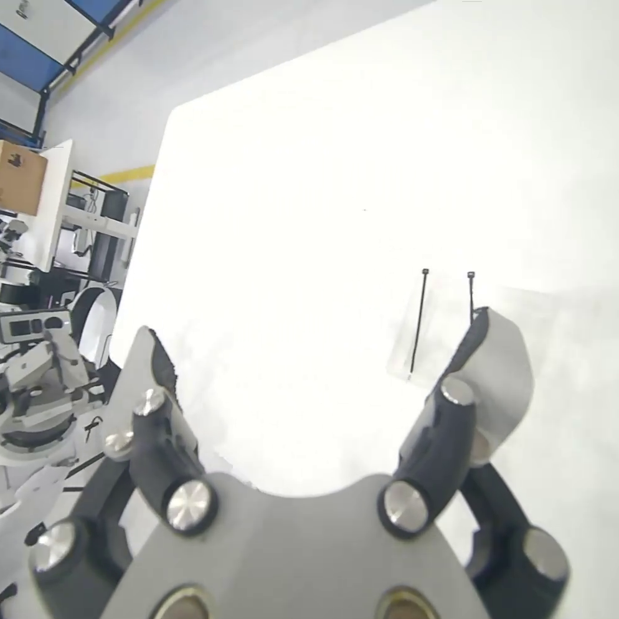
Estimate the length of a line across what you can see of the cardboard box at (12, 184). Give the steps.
Actual size ≈ 31.6 cm
Edges: (7, 210), (20, 146)
Size in the image = √((20 − 7)² + (210 − 146)²) = 65 px
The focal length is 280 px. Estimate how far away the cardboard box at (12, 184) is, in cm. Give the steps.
Depth = focal length × actual size ÷ size in the image = 280 × 31.6 ÷ 65 = 136.1 cm
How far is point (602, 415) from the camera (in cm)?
19.4
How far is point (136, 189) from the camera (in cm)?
218.6
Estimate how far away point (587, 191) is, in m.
0.215
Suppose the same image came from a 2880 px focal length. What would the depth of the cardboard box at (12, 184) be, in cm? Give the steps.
Depth = focal length × actual size ÷ size in the image = 2880 × 31.6 ÷ 65 = 1400.1 cm
